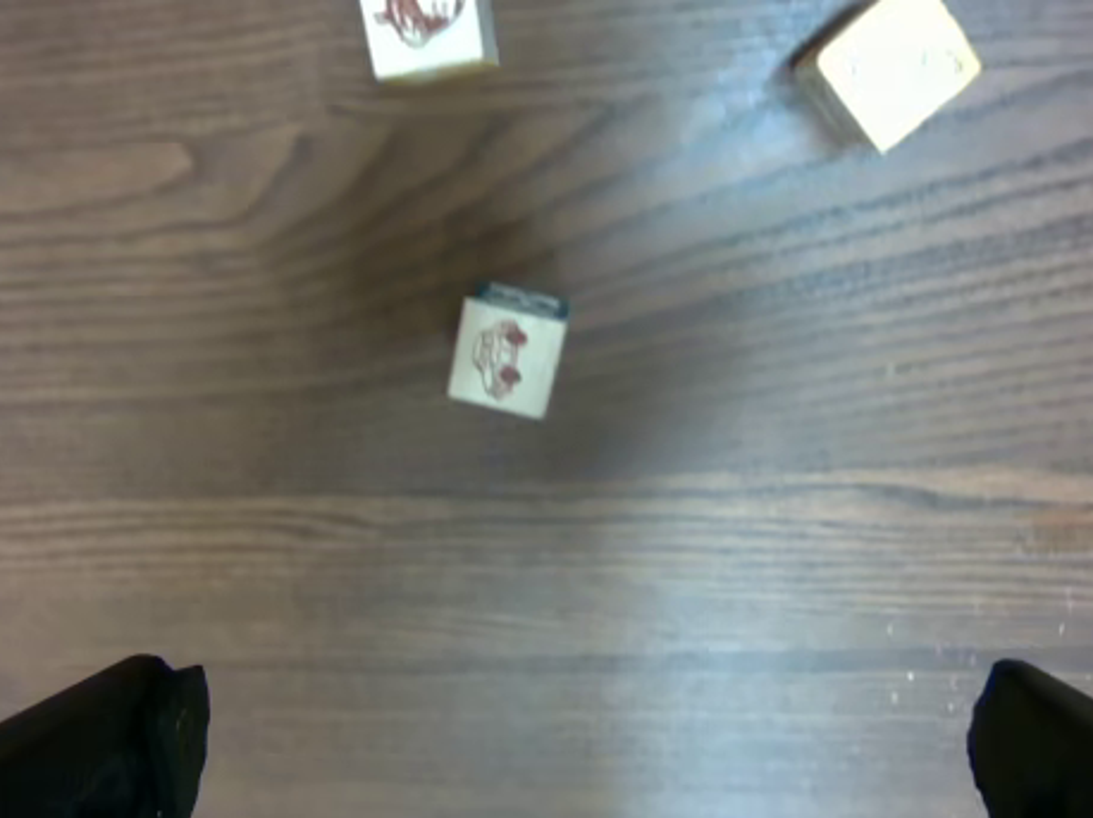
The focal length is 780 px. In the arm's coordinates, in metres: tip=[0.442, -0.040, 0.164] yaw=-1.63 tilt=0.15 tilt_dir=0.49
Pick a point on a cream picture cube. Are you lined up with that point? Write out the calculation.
Cream picture cube: pixel (430, 39)
Going straight down, the gripper lands at: (596, 367)
Offset right in the picture: about -0.044 m
Offset up in the picture: about 0.094 m
Picture right, in the arm's axes = (cos(yaw), sin(yaw)) = (cos(-1.63), sin(-1.63)) = (-0.059, -0.998)
Picture up, in the arm's axes = (-sin(yaw), cos(yaw)) = (0.998, -0.059)
Move = offset right * picture right + offset up * picture up = -0.044 * (-0.059, -0.998) + 0.094 * (0.998, -0.059) = (0.096, 0.038) m
Target = tip + move = (0.442, -0.040) + (0.096, 0.038) = (0.538, -0.002) m
Distance to move = sqrt(0.096^2 + 0.038^2) = 0.103 m
Lined up (within 0.02 m)? 0.103 >= 0.02, so no
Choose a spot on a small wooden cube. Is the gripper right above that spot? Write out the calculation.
Small wooden cube: pixel (511, 337)
Going straight down, the gripper lands at: (596, 367)
Offset right in the picture: about -0.023 m
Offset up in the picture: about 0.017 m
Picture right, in the arm's axes = (cos(yaw), sin(yaw)) = (cos(-1.63), sin(-1.63)) = (-0.059, -0.998)
Picture up, in the arm's axes = (-sin(yaw), cos(yaw)) = (0.998, -0.059)
Move = offset right * picture right + offset up * picture up = -0.023 * (-0.059, -0.998) + 0.017 * (0.998, -0.059) = (0.018, 0.022) m
Target = tip + move = (0.442, -0.040) + (0.018, 0.022) = (0.460, -0.018) m
Distance to move = sqrt(0.018^2 + 0.022^2) = 0.028 m
Lined up (within 0.02 m)? 0.028 >= 0.02, so no
